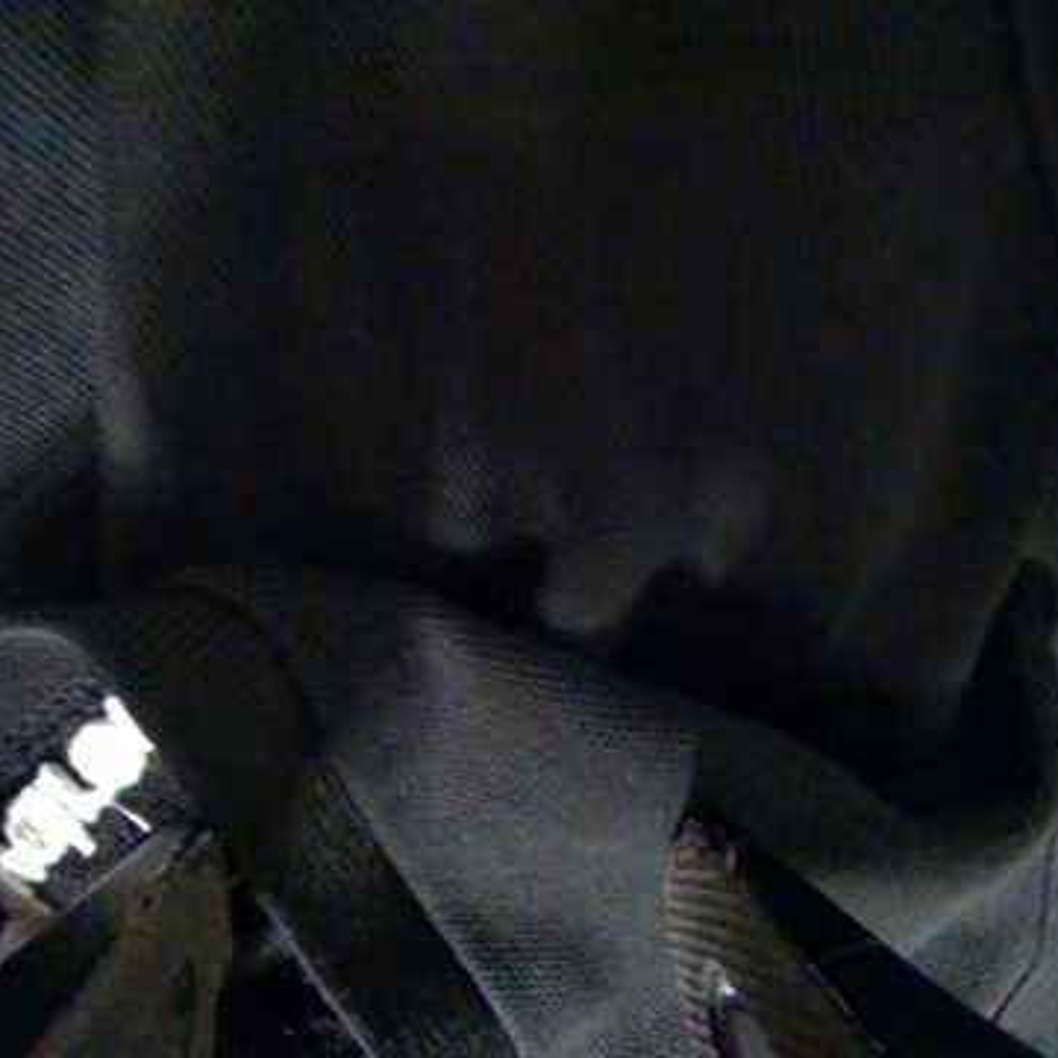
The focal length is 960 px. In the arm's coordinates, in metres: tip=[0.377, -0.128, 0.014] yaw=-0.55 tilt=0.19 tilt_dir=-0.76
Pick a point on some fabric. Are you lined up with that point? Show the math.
Fabric: pixel (774, 342)
Spot straight below the gripper: (441, 864)
Gap right in the image ≈ 0.035 m
Gap up in the image ≈ 0.048 m
Image right, in the arm's axes = (cos(yaw), sin(yaw)) = (cos(-0.55), sin(-0.55)) = (0.853, -0.523)
Image up, in the arm's axes = (-sin(yaw), cos(yaw)) = (0.523, 0.853)
Move = gap right × image right + gap up × image up = 0.035 × (0.853, -0.523) + 0.048 × (0.523, 0.853) = (0.055, 0.023) m
New position = tip + move = (0.377, -0.128) + (0.055, 0.023) = (0.432, -0.105) m
Length of the move = √(0.055² + 0.023²) = 0.060 m
Lined up (within 0.02 m)? 0.060 ≥ 0.02, so no
